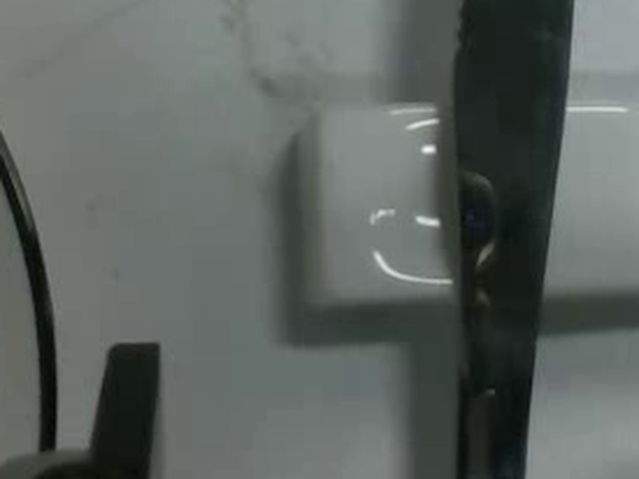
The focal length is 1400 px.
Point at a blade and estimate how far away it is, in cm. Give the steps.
Pixel: (512, 70)
Edge pixels: (455, 101), (563, 111)
Size in pixels = √((563 - 455)² + (111 - 101)²) = 108 px
Actual size ≈ 1.7 cm
Distance from the camera = focal length · actual size / size in pixels = 1400 · 1.7 / 108 = 22.0 cm
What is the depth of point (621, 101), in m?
0.222
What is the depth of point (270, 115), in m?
0.229
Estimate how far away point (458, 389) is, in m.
0.219
